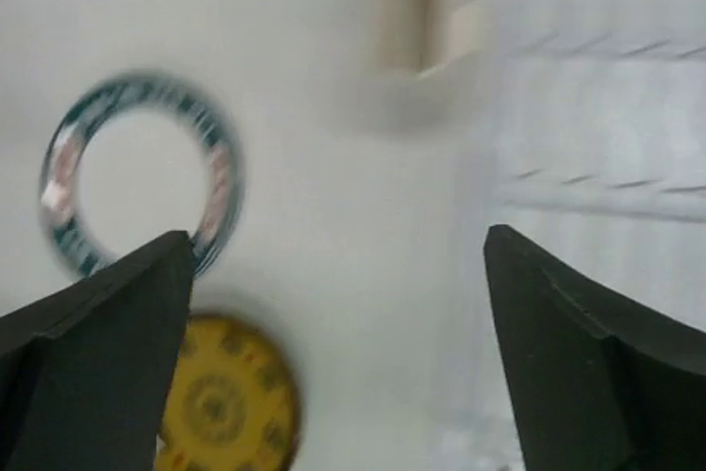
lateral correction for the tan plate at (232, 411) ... Left 4 inches
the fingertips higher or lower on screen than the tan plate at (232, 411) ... Higher
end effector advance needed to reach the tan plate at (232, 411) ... 3 inches
